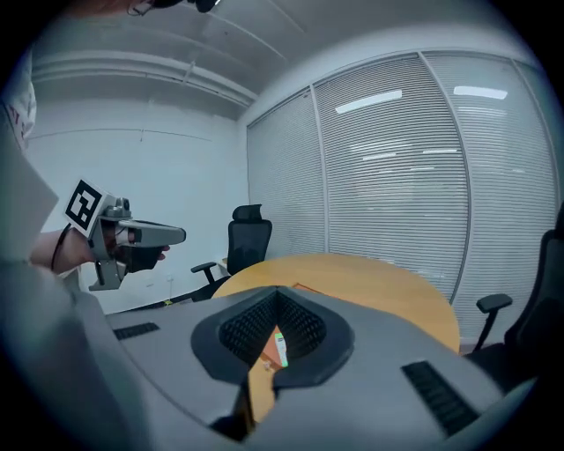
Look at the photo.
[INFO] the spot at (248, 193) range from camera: 180.2 cm.
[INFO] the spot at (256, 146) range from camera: 163.7 cm.
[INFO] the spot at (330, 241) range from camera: 113.1 cm.
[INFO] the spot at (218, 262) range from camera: 172.0 cm.
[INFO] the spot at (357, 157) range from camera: 89.7 cm.
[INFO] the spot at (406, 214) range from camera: 71.9 cm.
